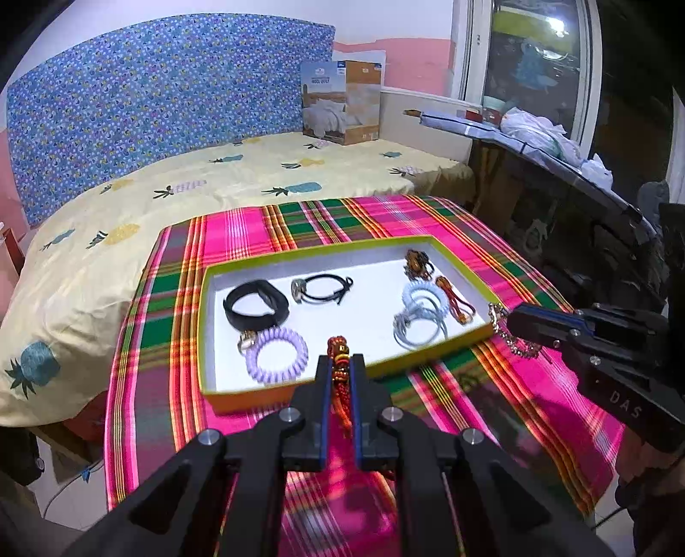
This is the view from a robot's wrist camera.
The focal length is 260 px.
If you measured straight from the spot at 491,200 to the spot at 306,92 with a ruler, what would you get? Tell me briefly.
The straight-line distance between the spot at 491,200 and the spot at 306,92 is 121.0 cm.
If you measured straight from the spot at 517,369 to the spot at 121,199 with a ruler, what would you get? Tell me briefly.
The straight-line distance between the spot at 517,369 and the spot at 121,199 is 115.9 cm.
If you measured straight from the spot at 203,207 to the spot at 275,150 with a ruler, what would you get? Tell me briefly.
The straight-line distance between the spot at 203,207 and the spot at 275,150 is 68.9 cm.
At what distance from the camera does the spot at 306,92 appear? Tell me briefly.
The depth of the spot at 306,92 is 123.6 cm.
